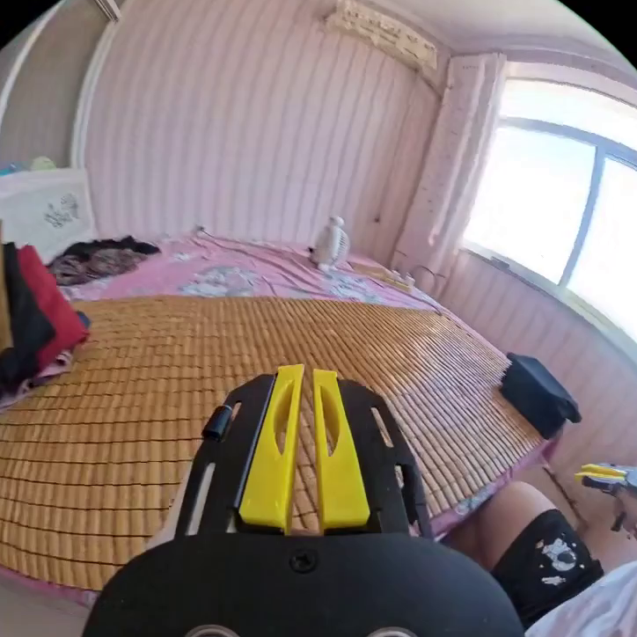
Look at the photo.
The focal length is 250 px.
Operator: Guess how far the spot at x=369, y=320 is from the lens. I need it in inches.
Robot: approximately 37.0 in
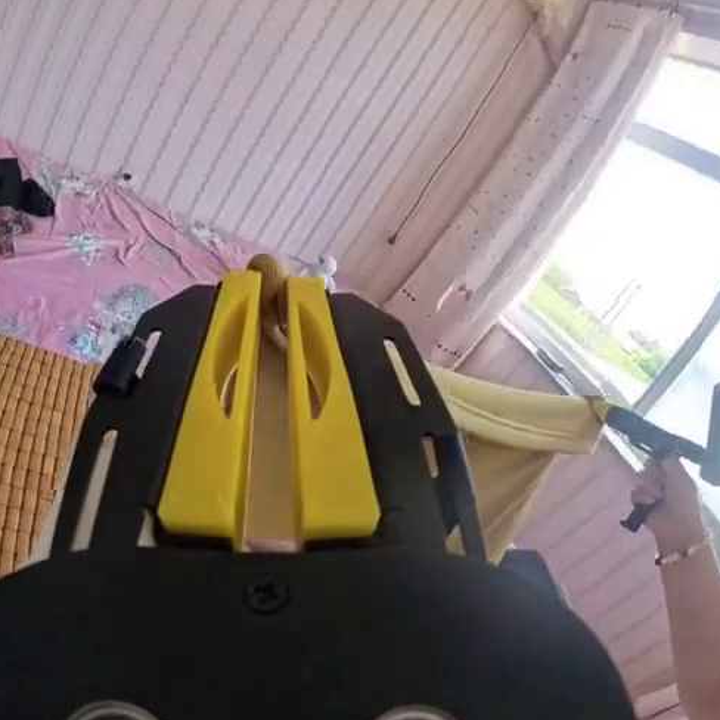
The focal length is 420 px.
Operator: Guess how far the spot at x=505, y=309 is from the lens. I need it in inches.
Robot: approximately 86.8 in
